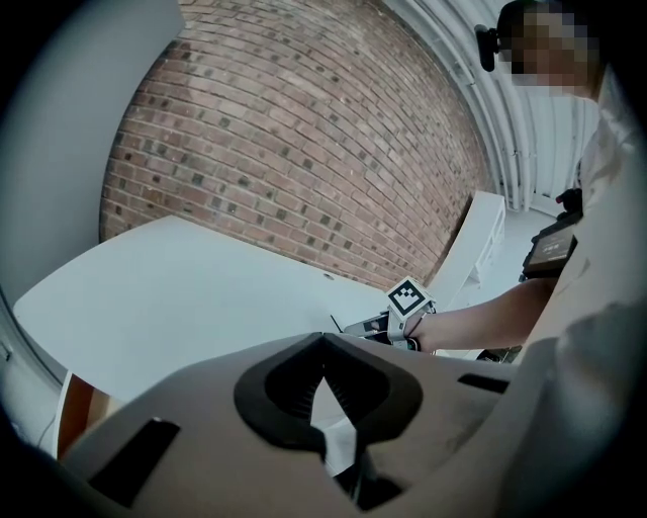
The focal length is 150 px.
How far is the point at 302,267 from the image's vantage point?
27.64 inches

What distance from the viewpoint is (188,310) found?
0.219 m

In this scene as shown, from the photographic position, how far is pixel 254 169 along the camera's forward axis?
52.1cm

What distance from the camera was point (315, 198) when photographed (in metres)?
0.654

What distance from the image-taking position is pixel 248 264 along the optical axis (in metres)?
0.479

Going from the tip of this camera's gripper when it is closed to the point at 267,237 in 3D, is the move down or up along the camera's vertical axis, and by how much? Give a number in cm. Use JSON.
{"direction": "up", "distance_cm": 15.1}

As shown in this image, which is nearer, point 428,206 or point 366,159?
point 366,159

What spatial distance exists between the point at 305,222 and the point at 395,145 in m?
0.641

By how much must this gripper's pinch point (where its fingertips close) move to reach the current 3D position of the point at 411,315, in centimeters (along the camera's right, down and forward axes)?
(15.3, 4.7, 13.4)

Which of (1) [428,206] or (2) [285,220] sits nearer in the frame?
(2) [285,220]

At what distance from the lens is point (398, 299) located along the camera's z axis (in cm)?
26.8

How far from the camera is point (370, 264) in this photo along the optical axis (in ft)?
3.051

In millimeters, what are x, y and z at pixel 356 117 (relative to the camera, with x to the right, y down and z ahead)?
(157, -650, 546)

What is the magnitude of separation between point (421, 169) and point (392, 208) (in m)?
0.337

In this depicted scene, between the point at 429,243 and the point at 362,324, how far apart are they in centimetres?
111.0

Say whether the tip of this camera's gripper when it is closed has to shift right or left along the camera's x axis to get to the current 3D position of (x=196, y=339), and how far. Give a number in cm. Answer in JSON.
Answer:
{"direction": "left", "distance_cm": 20.6}

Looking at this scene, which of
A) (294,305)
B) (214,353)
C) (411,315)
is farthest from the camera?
(294,305)

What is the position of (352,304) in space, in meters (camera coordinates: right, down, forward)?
(0.121, 0.181, 0.597)

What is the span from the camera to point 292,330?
0.320 meters

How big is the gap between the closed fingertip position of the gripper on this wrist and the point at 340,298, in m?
0.496

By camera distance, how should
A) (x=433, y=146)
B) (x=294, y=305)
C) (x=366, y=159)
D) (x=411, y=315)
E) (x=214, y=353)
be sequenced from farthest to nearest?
(x=433, y=146)
(x=366, y=159)
(x=294, y=305)
(x=411, y=315)
(x=214, y=353)

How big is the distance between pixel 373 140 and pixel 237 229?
76.0cm

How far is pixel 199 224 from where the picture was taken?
1.719 ft

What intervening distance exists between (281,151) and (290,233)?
1.144 feet

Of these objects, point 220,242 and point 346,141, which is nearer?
point 220,242

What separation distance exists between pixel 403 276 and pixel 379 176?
774 millimetres

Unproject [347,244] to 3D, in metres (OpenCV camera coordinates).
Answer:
(0.134, -0.080, 0.808)
